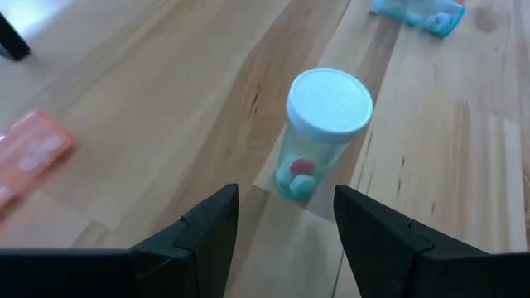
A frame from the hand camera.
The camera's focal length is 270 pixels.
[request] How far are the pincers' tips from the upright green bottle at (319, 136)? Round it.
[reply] 4 cm
